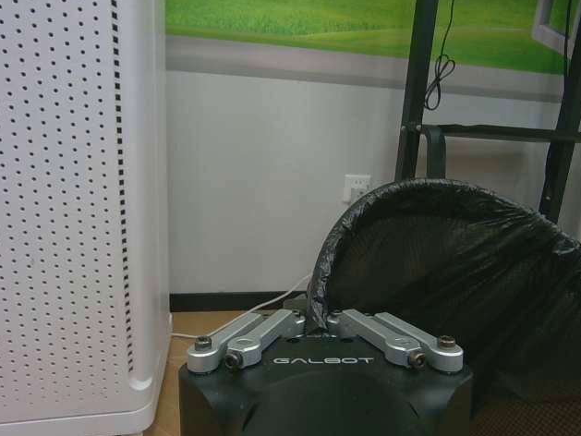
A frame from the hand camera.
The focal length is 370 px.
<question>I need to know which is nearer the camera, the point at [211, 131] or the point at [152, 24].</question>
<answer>point at [152, 24]</answer>
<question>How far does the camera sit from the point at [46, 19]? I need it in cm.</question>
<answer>44.0</answer>
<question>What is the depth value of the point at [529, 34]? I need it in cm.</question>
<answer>110.4</answer>
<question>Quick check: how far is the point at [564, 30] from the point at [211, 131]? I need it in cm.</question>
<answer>112.5</answer>
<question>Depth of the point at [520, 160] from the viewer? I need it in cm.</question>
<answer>119.8</answer>
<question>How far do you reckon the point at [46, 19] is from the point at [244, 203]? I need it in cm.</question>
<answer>67.9</answer>
